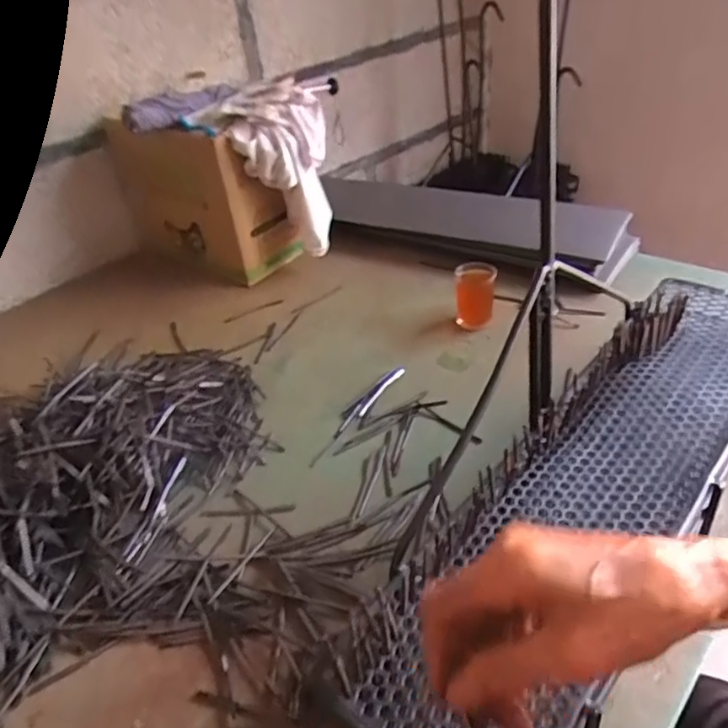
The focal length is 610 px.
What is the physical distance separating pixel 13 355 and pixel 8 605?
0.443 m

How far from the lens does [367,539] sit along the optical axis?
0.559 meters

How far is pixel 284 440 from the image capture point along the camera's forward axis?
27.29 inches

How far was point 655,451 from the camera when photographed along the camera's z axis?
0.519 m

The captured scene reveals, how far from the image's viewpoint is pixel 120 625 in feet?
1.694

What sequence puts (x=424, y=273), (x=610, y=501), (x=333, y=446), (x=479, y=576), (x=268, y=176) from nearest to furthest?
(x=479, y=576) → (x=610, y=501) → (x=333, y=446) → (x=268, y=176) → (x=424, y=273)

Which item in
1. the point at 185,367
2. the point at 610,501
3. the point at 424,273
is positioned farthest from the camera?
the point at 424,273

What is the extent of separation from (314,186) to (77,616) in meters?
0.696

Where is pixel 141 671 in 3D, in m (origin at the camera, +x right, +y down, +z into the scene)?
(-0.179, 0.246, 0.487)

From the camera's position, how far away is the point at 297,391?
2.535 feet

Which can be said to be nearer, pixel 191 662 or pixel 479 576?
pixel 479 576

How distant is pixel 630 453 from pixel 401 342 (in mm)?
361

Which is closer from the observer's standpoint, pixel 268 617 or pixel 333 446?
pixel 268 617

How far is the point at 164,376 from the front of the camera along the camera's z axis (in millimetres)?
736

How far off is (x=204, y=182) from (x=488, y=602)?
2.752 ft

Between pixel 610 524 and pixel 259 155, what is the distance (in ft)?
2.267

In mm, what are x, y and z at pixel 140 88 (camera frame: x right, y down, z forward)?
(-375, -462, 1017)

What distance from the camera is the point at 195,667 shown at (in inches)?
19.03

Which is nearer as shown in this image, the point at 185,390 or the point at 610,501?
the point at 610,501

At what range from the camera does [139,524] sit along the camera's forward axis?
1.979 feet

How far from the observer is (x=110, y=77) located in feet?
3.180

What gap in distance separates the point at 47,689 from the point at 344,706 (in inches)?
10.39

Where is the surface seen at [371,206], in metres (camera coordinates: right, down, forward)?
(0.013, -0.291, 1.124)
